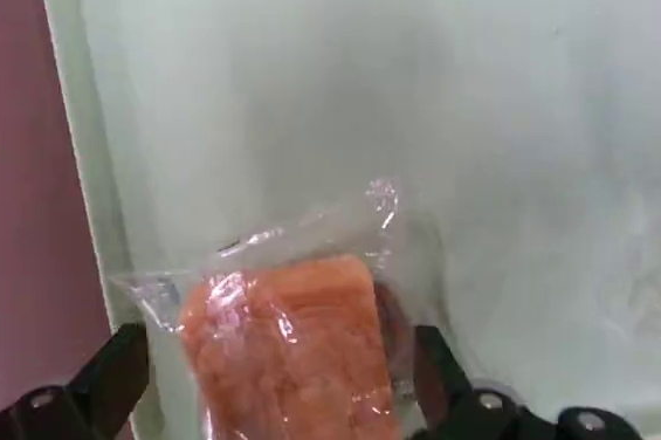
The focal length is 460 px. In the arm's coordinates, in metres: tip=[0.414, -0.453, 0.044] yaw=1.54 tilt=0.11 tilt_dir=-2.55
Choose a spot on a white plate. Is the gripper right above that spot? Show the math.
White plate: pixel (264, 54)
Spot straight below the gripper: (283, 331)
Error right in the picture ≈ -0.012 m
Error up in the picture ≈ 0.106 m
Picture right, in the arm's axes = (cos(yaw), sin(yaw)) = (cos(1.54), sin(1.54)) = (0.031, 1.000)
Picture up, in the arm's axes = (-sin(yaw), cos(yaw)) = (-1.000, 0.031)
Move = error right × picture right + error up × picture up = -0.012 × (0.031, 1.000) + 0.106 × (-1.000, 0.031) = (-0.106, -0.009) m
Goal = tip + move = (0.414, -0.453) + (-0.106, -0.009) = (0.308, -0.462) m
Length of the move = √((-0.106)² + (-0.009)²) = 0.106 m
Lined up (within 0.02 m)? 0.106 ≥ 0.02, so no
